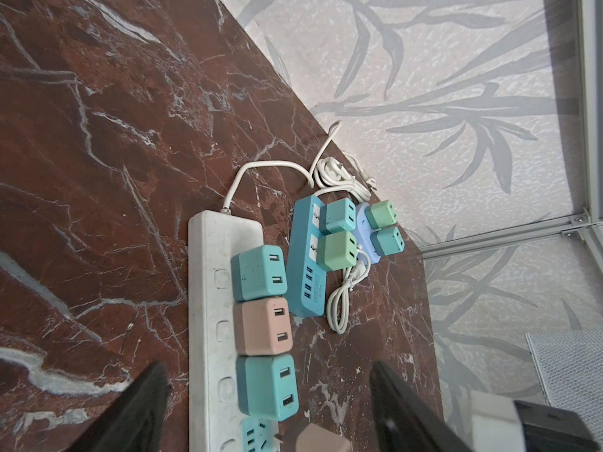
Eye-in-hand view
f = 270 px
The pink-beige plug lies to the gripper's right.
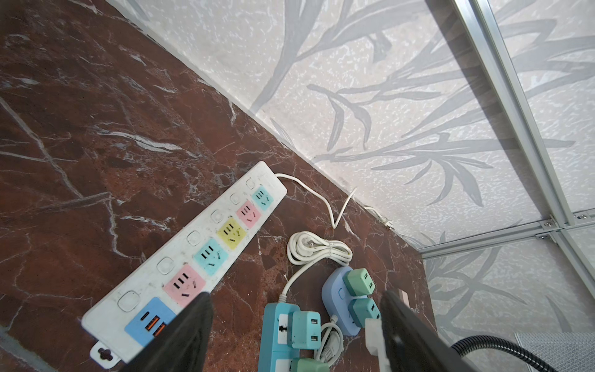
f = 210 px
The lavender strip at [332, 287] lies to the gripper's right.
